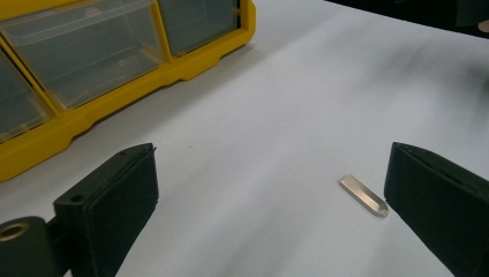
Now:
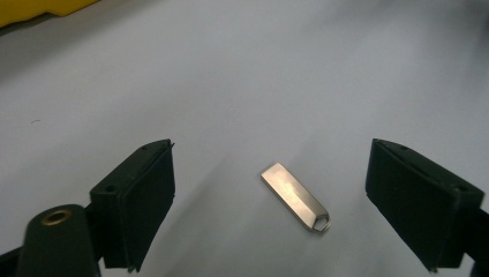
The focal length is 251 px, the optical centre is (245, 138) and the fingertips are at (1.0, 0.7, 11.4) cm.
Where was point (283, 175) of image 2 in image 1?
[355, 182]
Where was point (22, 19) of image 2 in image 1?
[167, 84]
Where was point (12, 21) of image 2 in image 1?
[161, 85]
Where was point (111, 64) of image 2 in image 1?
[227, 111]
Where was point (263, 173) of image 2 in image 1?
[341, 181]
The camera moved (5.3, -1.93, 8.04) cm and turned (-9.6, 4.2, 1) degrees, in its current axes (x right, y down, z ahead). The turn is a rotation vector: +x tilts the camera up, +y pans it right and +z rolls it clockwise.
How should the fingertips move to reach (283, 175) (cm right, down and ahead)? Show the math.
In image 1: (355, 182)
Lens distortion: small
Corrected for the turn = (355, 182) rotated by (9.6, -4.2, -1) degrees = (333, 137)
Shift in x = 333 − 283 = 50 px
Pixels from centre = 333 − 245 = 88 px
Depth = (focal length × move right − pixels from centre × move ahead) ÷ shift = (251 × 5.3 − 88 × 8.04) ÷ 50 = (1330.3 − 707.52) ÷ 50 = 622.78 ÷ 50 = 12.5 cm
Right of the camera = (x − centre x) × depth ÷ focal length = (283 − 245) × 12.5 ÷ 251 = 1.9 cm
Down from the camera = (y − centre y) × depth ÷ focal length = (175 − 138) × 12.5 ÷ 251 = 1.8 cm
From the fingertips = (right, down, depth) − fingertips = (1.9, 1.8, 12.5) − (1.0, 0.7, 11.4) = (0.9, 1.1, 1.1) cm
Would the fingertips close on that exact spot? maybe
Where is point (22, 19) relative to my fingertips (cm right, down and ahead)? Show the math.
In image 1: (167, 84)
Lens distortion: small
Corrected for the turn = (167, 84) rotated by (9.6, -4.2, -1) degrees = (140, 37)
Shift in x = 140 − 22 = 118 px
Pixels from centre = 140 − 245 = -105 px
Depth = (focal length × move right − pixels from centre × move ahead) ÷ shift = (251 × 5.3 − (-105) × 8.04) ÷ 118 = (1330.3 − (-844.2)) ÷ 118 = 2174.5 ÷ 118 = 18.4 cm
Right of the camera ≈ -16.5 cm
Down from the camera ≈ -8.8 cm
From the fingertips = (right, down, depth) − fingertips = (-16.5, -8.8, 18.4) − (1.0, 0.7, 11.4) = (-17.5, -9.5, 7.0) cm
Would the fingertips close on that exact spot? no
